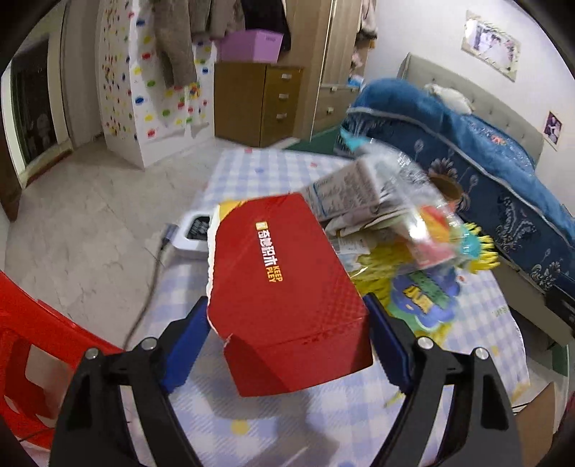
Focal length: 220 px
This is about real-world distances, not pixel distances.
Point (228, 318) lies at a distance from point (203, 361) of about 2.9 in.
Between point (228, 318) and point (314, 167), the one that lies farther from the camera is point (314, 167).
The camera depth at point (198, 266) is 7.8 in.
